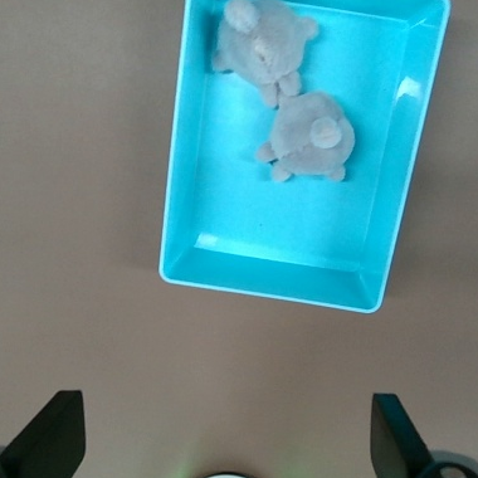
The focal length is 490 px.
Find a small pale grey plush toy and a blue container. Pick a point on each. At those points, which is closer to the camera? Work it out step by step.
Small pale grey plush toy: pixel (263, 37), depth ≈ 48.1 cm
Blue container: pixel (302, 238), depth ≈ 61.2 cm
Comparison: 48.1 < 61.2
Closer: small pale grey plush toy
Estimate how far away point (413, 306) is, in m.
0.629
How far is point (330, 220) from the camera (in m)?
0.603
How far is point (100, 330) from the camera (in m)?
0.659
